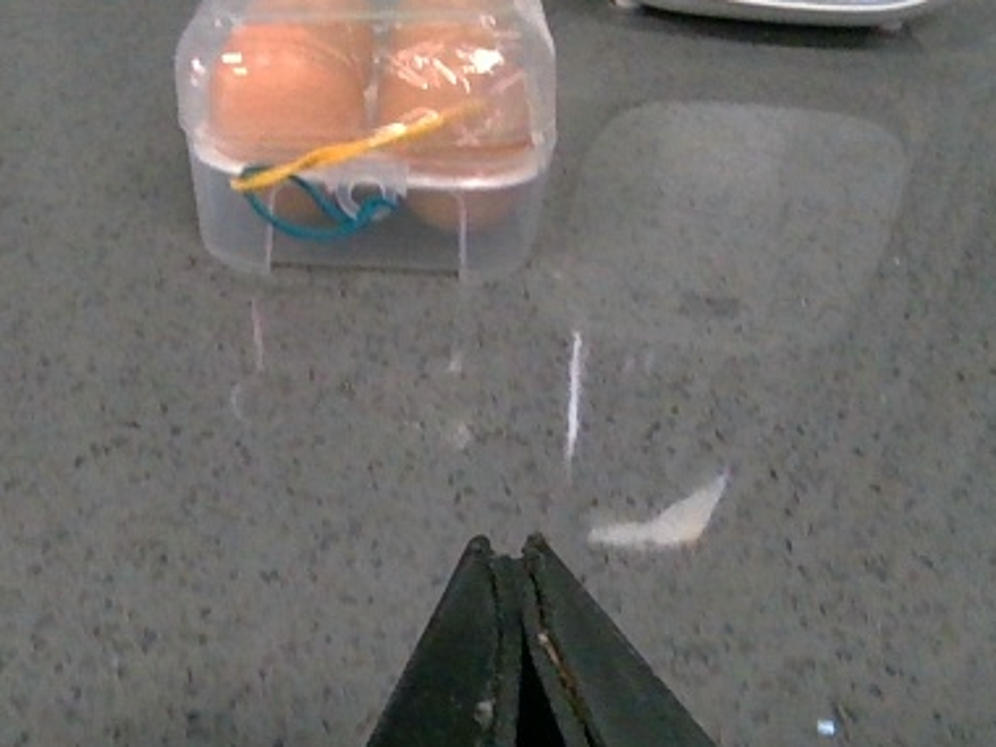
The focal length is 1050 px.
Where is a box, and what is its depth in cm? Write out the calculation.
Pixel: (365, 77)
Edge pixels: (179, 104), (554, 104)
Size in the image = 554 - 179 = 375 px
Actual size ~ 9.7 cm
Depth = focal length * actual size / size in the image = 1050 * 9.7 / 375 = 27.2 cm
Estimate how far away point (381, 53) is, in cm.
27.5
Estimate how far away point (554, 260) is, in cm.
30.0
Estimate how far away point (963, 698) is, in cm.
18.4
